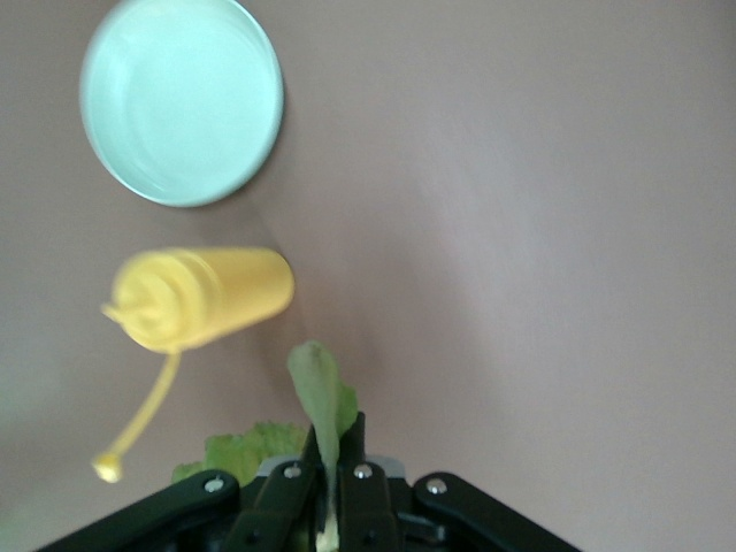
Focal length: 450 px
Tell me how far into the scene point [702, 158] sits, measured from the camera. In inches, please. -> ~14.5in
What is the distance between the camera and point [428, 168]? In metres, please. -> ~0.404m
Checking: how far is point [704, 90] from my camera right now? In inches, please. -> ~14.3in
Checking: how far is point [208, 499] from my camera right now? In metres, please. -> ~0.103m
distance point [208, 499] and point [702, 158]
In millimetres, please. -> ~439mm
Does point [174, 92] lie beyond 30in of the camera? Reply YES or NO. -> NO
